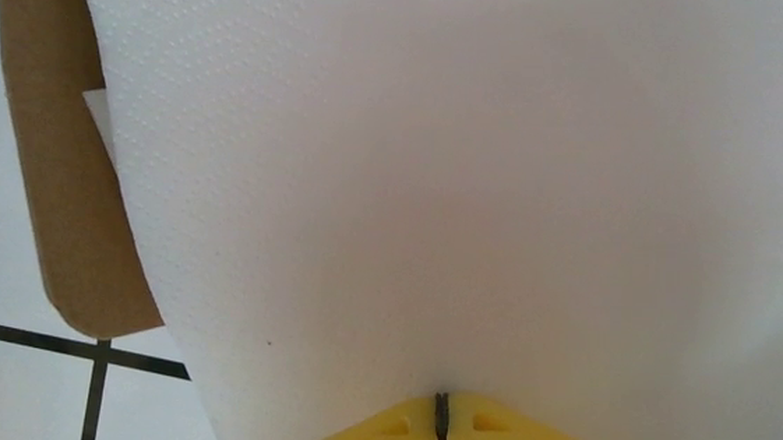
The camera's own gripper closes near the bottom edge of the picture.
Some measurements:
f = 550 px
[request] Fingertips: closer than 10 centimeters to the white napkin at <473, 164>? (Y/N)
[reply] Y
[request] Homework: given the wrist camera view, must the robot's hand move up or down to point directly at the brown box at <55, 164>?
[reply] up
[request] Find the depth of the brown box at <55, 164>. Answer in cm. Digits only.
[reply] 8.4
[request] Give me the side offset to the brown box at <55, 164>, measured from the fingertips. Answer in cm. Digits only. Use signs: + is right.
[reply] -6.0
